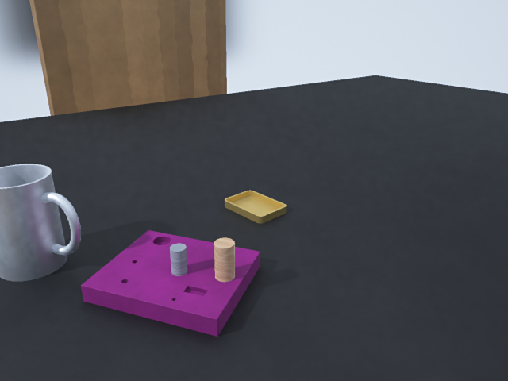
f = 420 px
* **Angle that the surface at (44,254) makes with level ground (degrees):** 90
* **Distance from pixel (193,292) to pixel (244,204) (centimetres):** 23
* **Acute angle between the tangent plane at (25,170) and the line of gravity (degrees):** 0
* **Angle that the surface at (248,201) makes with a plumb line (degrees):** 89
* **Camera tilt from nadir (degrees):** 67
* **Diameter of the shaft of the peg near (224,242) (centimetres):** 2
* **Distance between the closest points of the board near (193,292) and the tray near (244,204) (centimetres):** 10
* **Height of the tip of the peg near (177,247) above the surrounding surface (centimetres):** 3
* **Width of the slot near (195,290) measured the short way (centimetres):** 1
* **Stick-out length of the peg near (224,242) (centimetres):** 4
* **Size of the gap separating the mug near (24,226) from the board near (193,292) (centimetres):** 4
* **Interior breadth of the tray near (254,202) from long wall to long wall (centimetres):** 5
